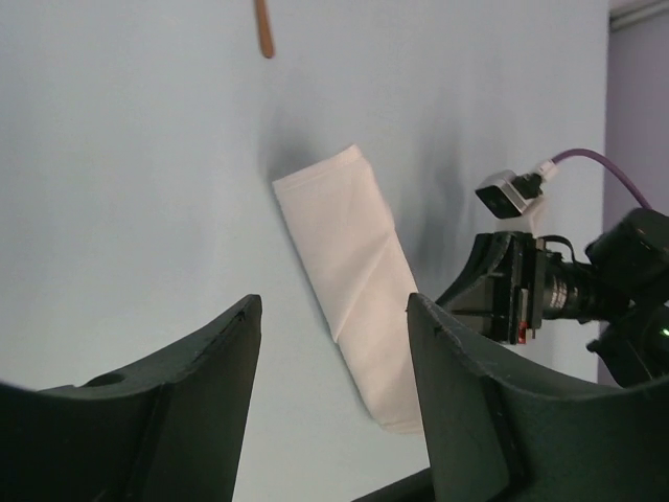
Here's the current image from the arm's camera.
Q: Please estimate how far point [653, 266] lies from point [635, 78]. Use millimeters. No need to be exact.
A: 622 mm.
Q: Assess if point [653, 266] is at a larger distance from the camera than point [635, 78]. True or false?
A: False.
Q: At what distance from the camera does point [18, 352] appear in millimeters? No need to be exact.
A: 231 mm.
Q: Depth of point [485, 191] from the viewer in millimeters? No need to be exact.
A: 370 mm.
